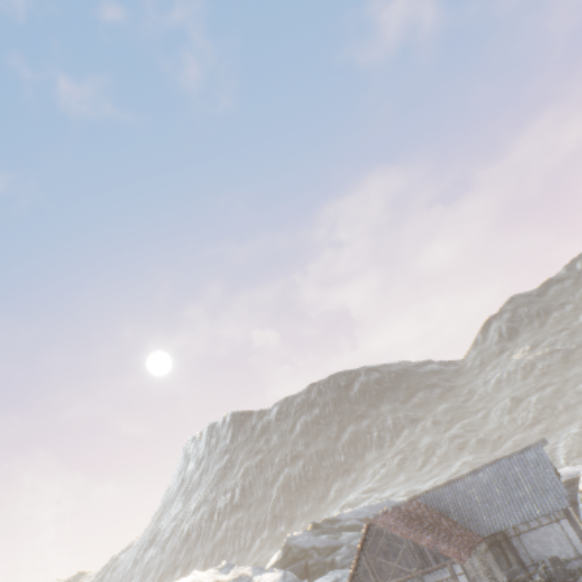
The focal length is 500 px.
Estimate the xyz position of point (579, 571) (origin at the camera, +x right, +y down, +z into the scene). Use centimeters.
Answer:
(1332, 1326, 2287)

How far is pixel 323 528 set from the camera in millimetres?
42283

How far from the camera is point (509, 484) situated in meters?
26.0

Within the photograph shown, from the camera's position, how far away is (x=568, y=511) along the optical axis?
24125mm

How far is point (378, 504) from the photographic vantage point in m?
43.8

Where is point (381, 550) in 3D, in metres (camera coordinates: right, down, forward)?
(4.15, 12.17, 22.04)

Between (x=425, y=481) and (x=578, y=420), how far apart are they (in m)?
23.0

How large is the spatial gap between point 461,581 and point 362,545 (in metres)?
4.29

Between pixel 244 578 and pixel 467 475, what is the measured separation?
61.9 ft

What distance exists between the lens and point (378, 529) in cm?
2234

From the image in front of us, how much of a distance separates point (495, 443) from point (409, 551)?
66.0 metres

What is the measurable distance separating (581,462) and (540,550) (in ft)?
135

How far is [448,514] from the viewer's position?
87.6 ft

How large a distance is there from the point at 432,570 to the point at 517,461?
28.0 ft

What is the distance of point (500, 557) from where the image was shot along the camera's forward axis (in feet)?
81.1

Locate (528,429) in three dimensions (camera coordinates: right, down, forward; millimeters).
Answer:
(36628, 22671, 79892)

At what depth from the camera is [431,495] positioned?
28188 mm

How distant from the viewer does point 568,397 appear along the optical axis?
83.1 meters
